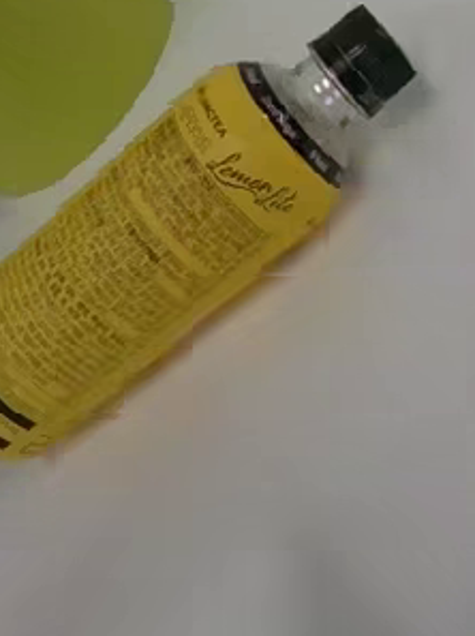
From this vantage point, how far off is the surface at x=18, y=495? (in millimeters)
350 mm.
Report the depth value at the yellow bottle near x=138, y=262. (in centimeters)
27.4 cm.
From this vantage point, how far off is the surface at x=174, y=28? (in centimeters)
42.6 cm.
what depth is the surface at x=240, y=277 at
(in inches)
11.3 in.
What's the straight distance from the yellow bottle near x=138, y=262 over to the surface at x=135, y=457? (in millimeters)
80 mm.
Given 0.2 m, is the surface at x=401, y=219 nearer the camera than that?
No.
